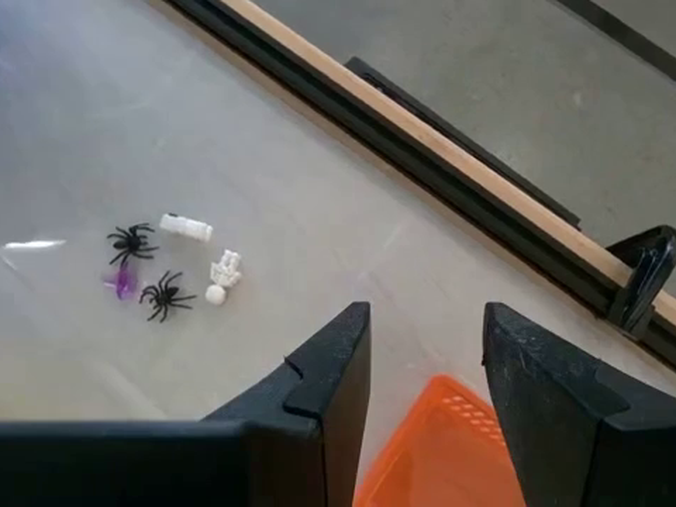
If you push the small white ball at [214, 293] sideways from its right side, as seen from the camera, does it move toward the gripper or away from the gripper?
1. away from the gripper
2. toward the gripper
1
If this photo were printed on thin paper and viewed from the printed side, on which side would the small white ball at [214, 293] be: left or right?
1. right
2. left
2
